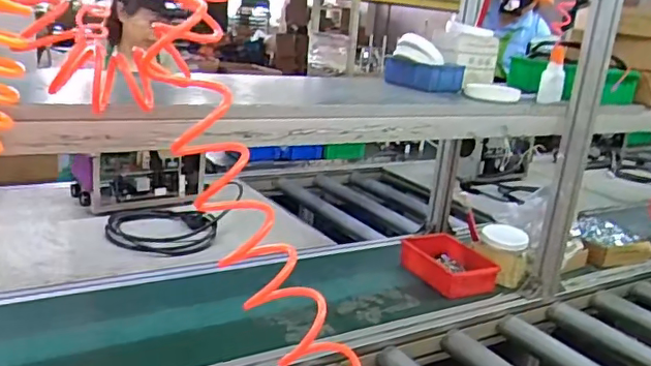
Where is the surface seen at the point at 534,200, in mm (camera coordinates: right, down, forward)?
(526, 43, 1463)

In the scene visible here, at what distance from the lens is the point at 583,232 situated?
1.51m

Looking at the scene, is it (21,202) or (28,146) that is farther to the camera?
(21,202)

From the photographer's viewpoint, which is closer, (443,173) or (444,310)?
(444,310)

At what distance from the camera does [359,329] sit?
3.560 feet

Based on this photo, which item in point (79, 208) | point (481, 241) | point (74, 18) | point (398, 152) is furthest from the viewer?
point (398, 152)

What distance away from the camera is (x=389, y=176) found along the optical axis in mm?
2289

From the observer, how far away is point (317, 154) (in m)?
2.23

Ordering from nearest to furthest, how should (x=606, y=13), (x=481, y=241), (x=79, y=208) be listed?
1. (x=606, y=13)
2. (x=481, y=241)
3. (x=79, y=208)

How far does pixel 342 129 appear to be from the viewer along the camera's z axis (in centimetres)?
88.9

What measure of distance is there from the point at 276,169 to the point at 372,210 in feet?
1.36

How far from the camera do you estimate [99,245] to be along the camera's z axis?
50.58 inches

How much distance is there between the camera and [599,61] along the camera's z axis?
3.629 feet

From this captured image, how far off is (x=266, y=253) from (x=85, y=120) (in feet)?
0.85

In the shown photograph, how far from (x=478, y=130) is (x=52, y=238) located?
3.099ft

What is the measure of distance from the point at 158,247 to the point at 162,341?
36.1cm

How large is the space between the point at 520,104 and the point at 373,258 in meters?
0.48

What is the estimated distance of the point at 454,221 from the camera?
1583 mm

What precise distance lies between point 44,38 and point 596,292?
1195mm

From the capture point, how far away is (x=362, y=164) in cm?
242.0

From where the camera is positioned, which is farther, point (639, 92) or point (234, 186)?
point (234, 186)

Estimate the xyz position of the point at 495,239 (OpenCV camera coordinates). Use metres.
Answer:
(0.383, 0.127, 1.312)

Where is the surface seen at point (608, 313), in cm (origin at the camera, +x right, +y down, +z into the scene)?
(61.7, 28.5, 127.1)
